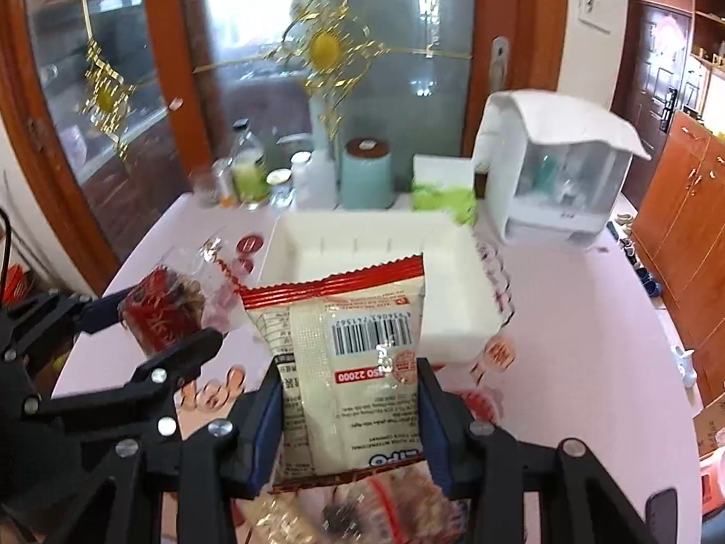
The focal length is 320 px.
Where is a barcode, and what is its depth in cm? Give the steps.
Pixel: (355, 336)
Edges: (332, 338), (410, 328)
Apparent size = √((410 - 332)² + (338 - 328)²) = 79 px
Actual size ≈ 2.5 cm
Depth = focal length · actual size / apparent size = 320 · 2.5 / 79 = 10.1 cm
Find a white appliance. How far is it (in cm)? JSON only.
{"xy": [553, 156], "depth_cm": 44.1}
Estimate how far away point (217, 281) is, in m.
0.150
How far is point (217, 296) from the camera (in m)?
0.151
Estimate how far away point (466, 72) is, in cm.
52.2
